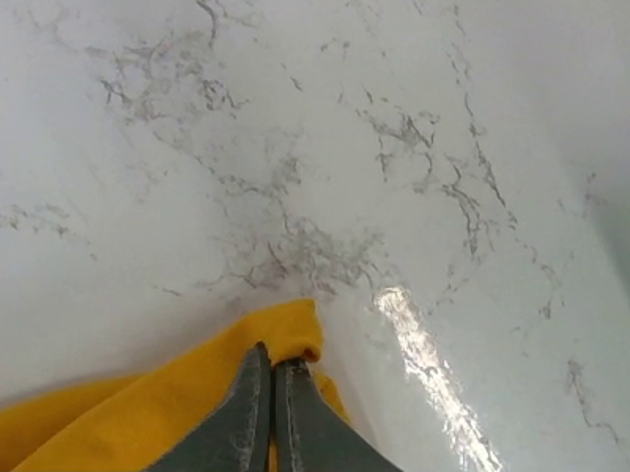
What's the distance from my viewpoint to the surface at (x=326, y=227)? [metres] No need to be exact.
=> 0.18 m.
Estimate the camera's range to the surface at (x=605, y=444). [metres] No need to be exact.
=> 0.18 m.
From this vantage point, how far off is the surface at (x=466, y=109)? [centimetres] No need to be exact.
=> 18 cm.
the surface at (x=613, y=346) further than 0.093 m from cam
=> Yes.
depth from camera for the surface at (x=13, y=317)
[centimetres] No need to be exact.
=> 18 cm.
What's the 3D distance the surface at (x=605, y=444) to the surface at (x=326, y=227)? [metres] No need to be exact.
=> 0.11 m.
